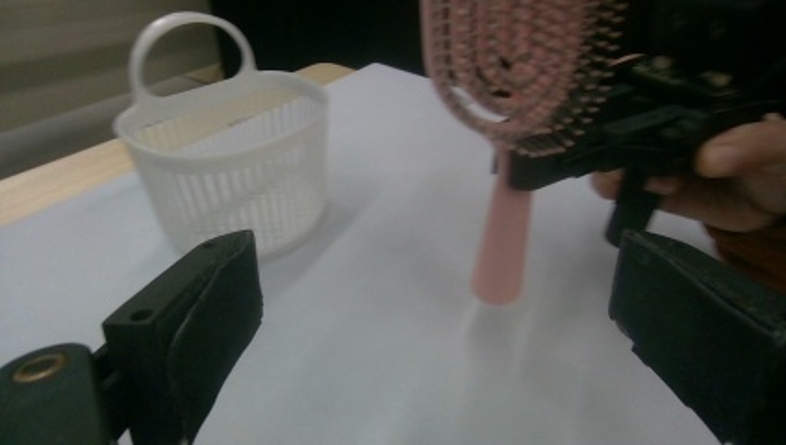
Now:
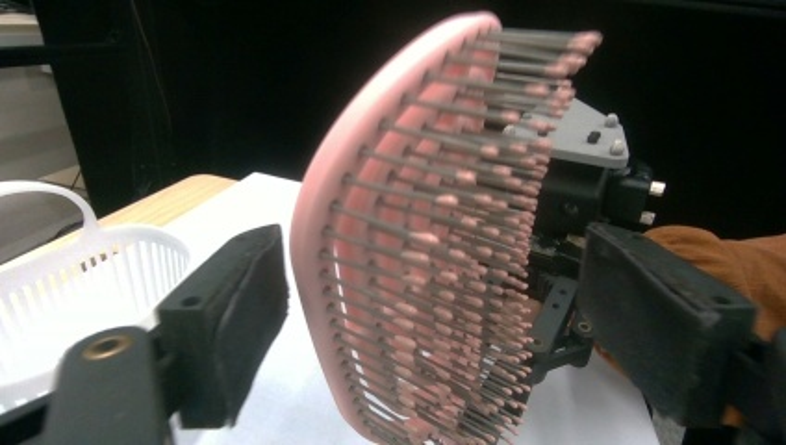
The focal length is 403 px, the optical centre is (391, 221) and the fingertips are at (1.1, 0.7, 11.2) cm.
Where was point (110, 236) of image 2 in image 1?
[261, 80]
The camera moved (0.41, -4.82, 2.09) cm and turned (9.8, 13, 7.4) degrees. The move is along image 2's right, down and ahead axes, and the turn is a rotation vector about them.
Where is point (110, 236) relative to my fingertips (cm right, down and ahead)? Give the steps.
Match in image 1: (261, 80)
Lens distortion: small
Corrected for the turn = (261, 80) rotated by (-9.8, -13, -7.4) degrees = (144, 168)
Shift in y = 168 - 236 = -68 px
Pixels from centre = 168 - 221 = -53 px
Depth = (focal length · move down - pixels from centre · move ahead) / shift = (403 · (-4.82) - (-53) · 2.09) / (-68) = (-1942.46 - (-110.77)) / (-68) = -1831.69 / (-68) = 26.9 cm
Right of the camera ≈ -19.0 cm
Down from the camera ≈ 1.0 cm
Offset = (right, down, depth) - fingertips = (-19.0, 1.0, 26.9) - (1.1, 0.7, 11.2) = (-20.1, 0.3, 15.7) cm
Between the fingers? no
